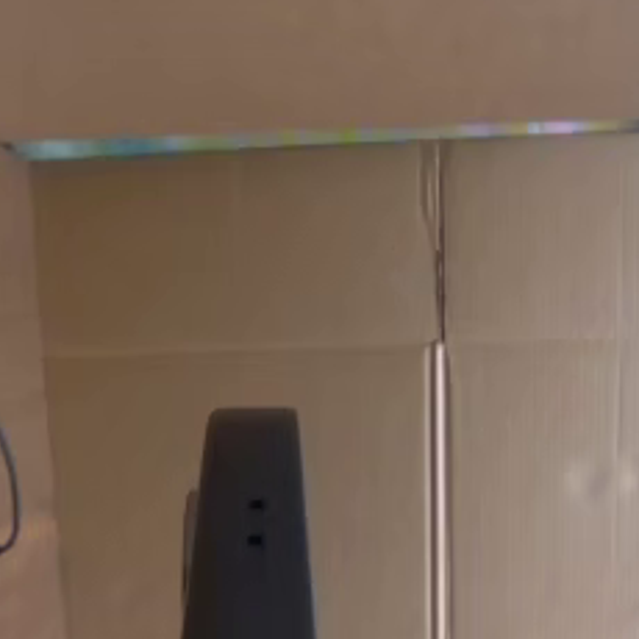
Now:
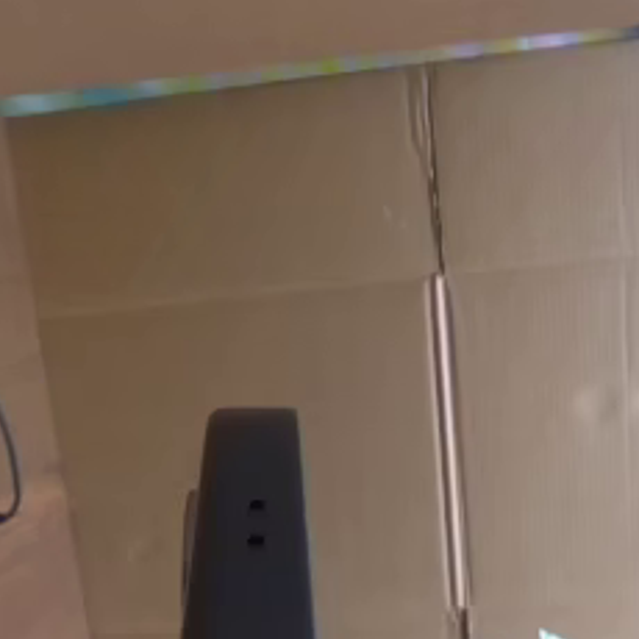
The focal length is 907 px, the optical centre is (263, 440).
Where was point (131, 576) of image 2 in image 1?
[116, 617]
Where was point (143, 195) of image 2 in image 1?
[157, 245]
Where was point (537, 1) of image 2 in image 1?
[550, 91]
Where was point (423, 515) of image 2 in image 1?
[409, 577]
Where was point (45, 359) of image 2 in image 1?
[49, 397]
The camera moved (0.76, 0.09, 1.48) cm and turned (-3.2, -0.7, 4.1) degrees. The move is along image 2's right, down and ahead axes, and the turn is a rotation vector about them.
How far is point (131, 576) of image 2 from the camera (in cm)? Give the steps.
Same point in image 1: (116, 617)
Lens distortion: small
Corrected for the turn = (116, 617) rotated by (3.2, 0.7, -4.1) degrees = (140, 574)
Shift in x = 140 - 131 = 9 px, too small to triangulate
Depth ≈ 105.9 cm
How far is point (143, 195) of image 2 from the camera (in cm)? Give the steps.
Same point in image 1: (157, 245)
Lens distortion: small
Corrected for the turn = (157, 245) rotated by (3.2, 0.7, -4.1) degrees = (151, 200)
Shift in x = 151 - 143 = 8 px, too small to triangulate
Depth ≈ 96.4 cm
